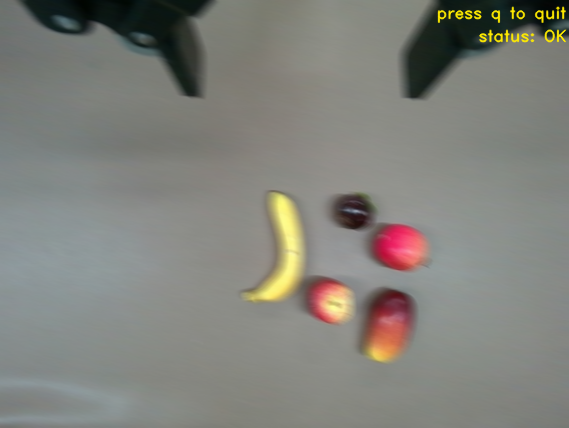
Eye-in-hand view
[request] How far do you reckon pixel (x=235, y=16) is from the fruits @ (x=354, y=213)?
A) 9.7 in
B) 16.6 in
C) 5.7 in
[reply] B
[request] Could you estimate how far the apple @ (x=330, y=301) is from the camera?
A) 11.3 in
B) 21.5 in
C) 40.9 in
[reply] B
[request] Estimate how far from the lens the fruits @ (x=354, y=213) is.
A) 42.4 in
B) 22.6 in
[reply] B
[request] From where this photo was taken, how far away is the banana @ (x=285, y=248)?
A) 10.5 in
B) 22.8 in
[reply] B
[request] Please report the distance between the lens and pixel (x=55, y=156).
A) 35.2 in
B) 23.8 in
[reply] B
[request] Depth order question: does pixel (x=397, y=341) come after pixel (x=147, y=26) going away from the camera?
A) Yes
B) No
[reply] A
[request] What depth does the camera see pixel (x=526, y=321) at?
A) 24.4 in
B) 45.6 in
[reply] A
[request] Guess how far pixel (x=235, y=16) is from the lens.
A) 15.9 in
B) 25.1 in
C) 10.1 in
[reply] B
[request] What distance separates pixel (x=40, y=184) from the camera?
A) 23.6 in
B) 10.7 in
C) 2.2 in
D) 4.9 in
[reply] A
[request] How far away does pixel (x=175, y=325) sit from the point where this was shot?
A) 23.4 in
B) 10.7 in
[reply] A
